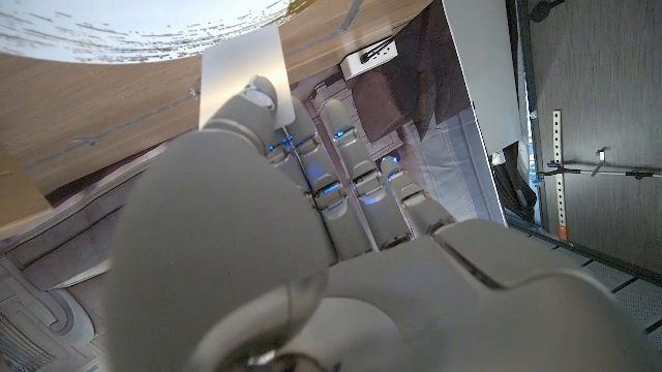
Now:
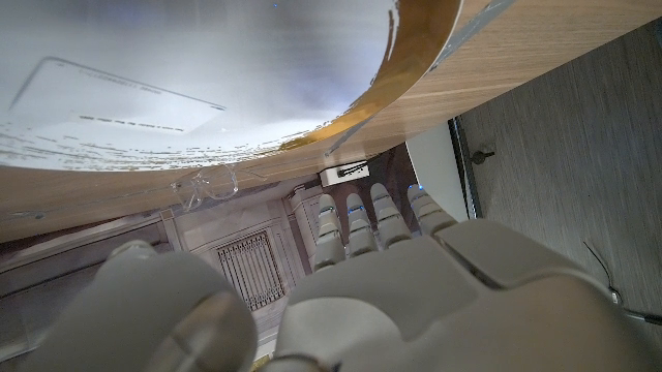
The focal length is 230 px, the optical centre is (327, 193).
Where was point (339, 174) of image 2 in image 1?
[362, 59]
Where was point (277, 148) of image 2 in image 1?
[285, 12]
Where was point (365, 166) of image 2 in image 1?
[392, 43]
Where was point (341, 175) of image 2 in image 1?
[365, 60]
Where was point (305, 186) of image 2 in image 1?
[326, 83]
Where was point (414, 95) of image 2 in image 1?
out of view
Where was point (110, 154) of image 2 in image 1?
[112, 39]
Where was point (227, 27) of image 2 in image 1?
out of view
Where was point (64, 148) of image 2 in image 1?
[64, 31]
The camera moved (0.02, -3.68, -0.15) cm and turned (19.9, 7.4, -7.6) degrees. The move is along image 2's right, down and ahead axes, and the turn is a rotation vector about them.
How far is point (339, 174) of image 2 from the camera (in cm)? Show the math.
In image 1: (362, 59)
Lens distortion: small, but non-square pixels can throw off triangulation
Estimated depth ≈ 71.2 cm
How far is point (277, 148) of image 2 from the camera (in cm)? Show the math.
In image 1: (285, 12)
Lens distortion: small, but non-square pixels can throw off triangulation
Estimated depth ≈ 27.0 cm
